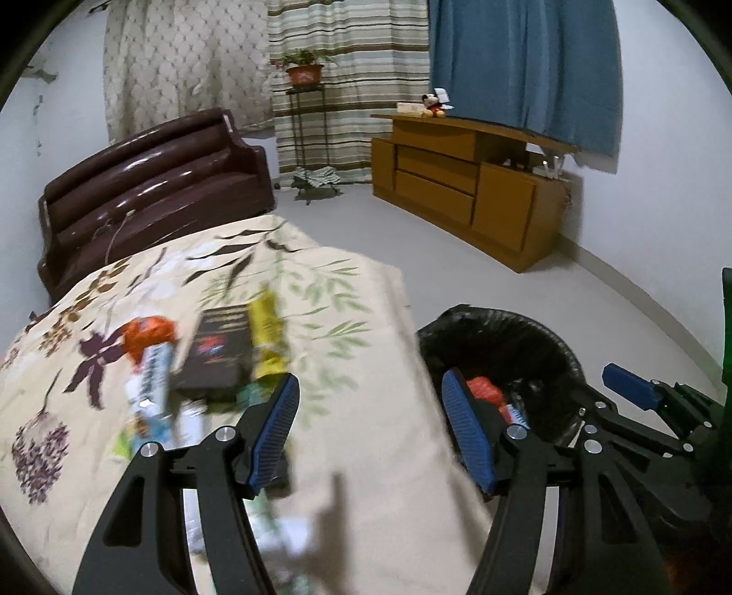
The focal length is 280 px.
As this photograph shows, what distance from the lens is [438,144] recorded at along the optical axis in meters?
1.308

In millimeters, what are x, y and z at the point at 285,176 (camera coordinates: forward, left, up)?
(2293, 777, 1203)

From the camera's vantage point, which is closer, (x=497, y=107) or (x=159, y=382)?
(x=159, y=382)

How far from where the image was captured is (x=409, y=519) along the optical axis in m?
0.121

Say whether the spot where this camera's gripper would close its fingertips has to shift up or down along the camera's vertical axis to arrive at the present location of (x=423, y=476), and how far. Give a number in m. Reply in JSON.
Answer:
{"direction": "down", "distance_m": 0.063}

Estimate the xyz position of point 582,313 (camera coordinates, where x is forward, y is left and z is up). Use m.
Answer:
(1.053, -1.003, -0.027)

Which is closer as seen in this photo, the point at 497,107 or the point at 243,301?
the point at 243,301

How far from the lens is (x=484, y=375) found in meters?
0.407

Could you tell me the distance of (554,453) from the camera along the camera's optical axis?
0.063 metres

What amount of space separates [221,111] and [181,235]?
49.18 inches

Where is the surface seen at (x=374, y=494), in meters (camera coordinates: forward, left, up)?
(0.133, -0.002, -0.105)

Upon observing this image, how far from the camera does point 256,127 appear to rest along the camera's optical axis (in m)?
2.025

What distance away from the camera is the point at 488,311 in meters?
0.394

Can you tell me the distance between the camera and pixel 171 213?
1384 millimetres

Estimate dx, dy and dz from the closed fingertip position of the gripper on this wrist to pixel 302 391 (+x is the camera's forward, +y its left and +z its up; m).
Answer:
(0.055, 0.047, -0.023)

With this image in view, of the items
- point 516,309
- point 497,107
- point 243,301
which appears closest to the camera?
point 243,301

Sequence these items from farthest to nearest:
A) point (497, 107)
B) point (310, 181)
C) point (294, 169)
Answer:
point (294, 169) > point (310, 181) > point (497, 107)

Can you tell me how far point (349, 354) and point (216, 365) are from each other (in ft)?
0.329

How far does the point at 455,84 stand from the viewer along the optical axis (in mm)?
1460

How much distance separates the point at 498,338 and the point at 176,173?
7.862 ft

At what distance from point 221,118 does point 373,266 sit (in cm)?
252.2

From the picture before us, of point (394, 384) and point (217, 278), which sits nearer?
point (394, 384)

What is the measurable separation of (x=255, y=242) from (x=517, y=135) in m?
1.186

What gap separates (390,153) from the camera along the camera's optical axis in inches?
67.22

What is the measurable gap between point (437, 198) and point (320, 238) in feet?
2.424

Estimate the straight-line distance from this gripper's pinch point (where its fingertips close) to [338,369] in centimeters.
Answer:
7.2

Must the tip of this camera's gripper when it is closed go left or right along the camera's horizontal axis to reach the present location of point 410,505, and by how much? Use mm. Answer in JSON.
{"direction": "right", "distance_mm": 23}
